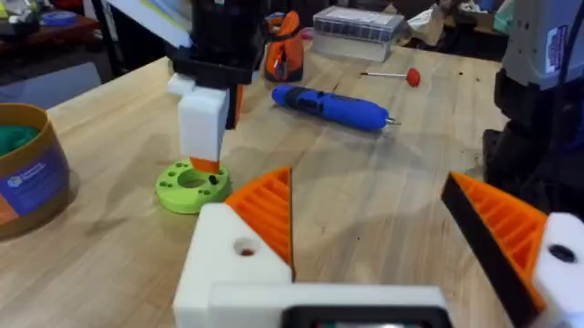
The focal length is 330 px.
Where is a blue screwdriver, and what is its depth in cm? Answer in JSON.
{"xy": [333, 104], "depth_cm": 54.3}
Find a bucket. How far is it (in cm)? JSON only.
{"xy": [26, 173], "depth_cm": 32.9}
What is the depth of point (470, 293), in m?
0.318
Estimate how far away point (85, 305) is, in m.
0.297
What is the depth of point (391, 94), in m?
0.666
